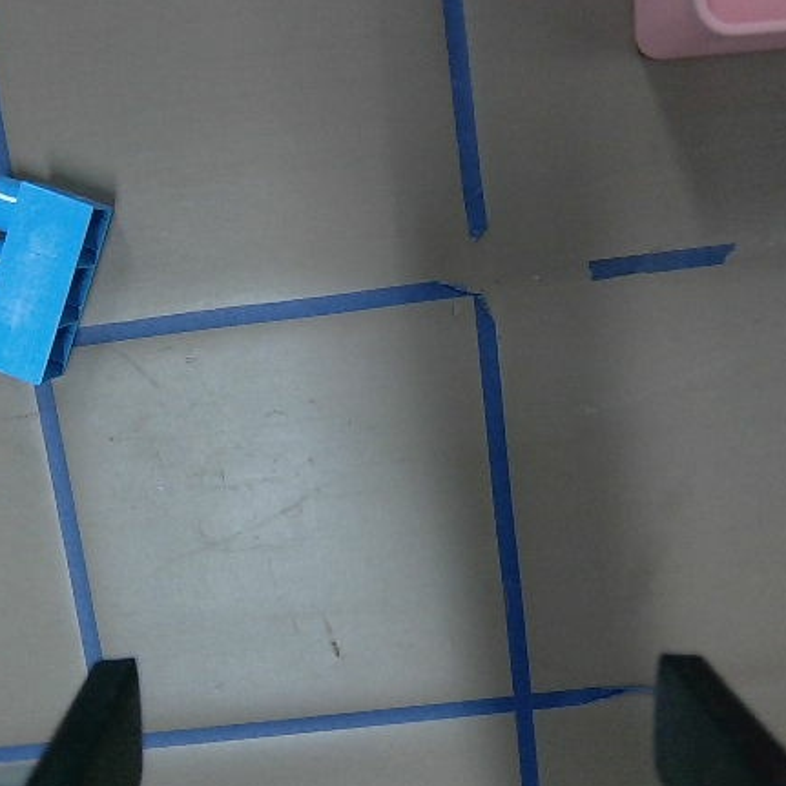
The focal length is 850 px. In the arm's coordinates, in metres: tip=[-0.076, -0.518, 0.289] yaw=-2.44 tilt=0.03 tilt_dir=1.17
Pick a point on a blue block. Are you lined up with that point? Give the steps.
Blue block: pixel (28, 278)
Where the gripper would land: (379, 400)
Offset right in the picture ≈ -0.171 m
Offset up in the picture ≈ 0.069 m
Picture right, in the arm's axes = (cos(yaw), sin(yaw)) = (cos(-2.44), sin(-2.44)) = (-0.764, -0.645)
Picture up, in the arm's axes = (-sin(yaw), cos(yaw)) = (0.645, -0.764)
Move = offset right × picture right + offset up × picture up = -0.171 × (-0.764, -0.645) + 0.069 × (0.645, -0.764) = (0.175, 0.058) m
Goal = tip + move = (-0.076, -0.518) + (0.175, 0.058) = (0.099, -0.460) m
Length of the move = √(0.175² + 0.058²) = 0.184 m
Lined up (within 0.02 m)? 0.184 ≥ 0.02, so no
